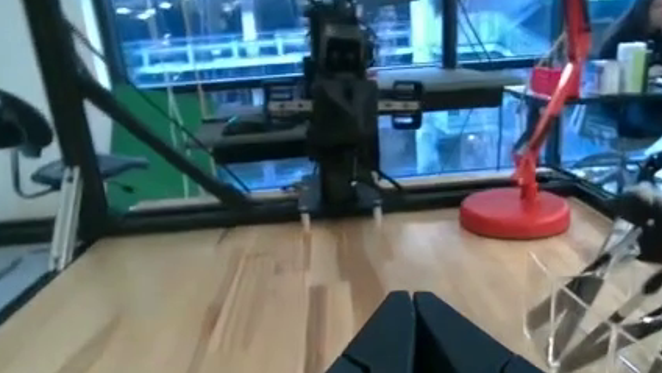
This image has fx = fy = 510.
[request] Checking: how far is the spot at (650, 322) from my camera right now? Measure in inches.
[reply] about 12.2 in
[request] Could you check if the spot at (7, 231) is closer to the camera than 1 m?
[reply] yes
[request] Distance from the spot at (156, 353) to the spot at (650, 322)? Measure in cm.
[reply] about 39.3 cm
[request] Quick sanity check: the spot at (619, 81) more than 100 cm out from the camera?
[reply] yes
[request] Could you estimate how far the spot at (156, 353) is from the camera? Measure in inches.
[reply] about 17.7 in
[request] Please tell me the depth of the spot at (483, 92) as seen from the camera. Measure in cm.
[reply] about 113.7 cm
